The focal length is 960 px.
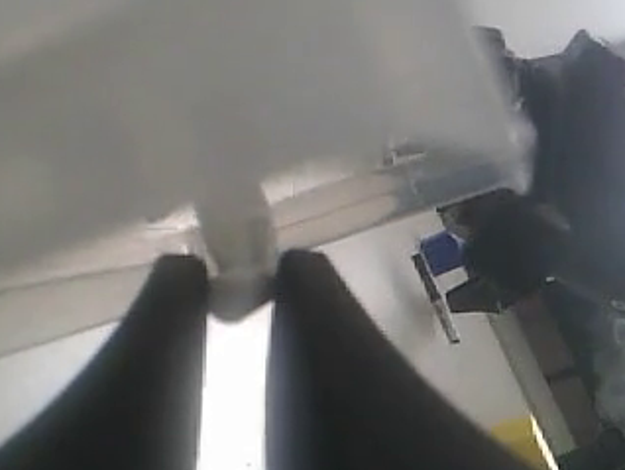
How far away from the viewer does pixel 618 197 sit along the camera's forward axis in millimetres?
292

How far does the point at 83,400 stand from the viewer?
0.082m

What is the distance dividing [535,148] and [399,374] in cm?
21.7

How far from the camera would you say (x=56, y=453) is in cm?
7.4

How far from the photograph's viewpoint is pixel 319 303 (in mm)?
105

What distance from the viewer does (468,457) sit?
0.252 ft

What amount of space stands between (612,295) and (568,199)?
35 mm

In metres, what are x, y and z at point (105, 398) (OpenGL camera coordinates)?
(-0.018, -0.014, -0.084)

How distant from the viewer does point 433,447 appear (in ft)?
0.256

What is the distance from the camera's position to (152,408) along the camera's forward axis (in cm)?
8.4

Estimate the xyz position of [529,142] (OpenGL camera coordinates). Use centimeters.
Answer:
(6.5, 2.8, -29.6)

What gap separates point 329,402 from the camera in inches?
3.39

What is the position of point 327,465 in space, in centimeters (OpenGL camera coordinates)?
(0.1, -1.7, -7.4)

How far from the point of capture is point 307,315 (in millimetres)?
103
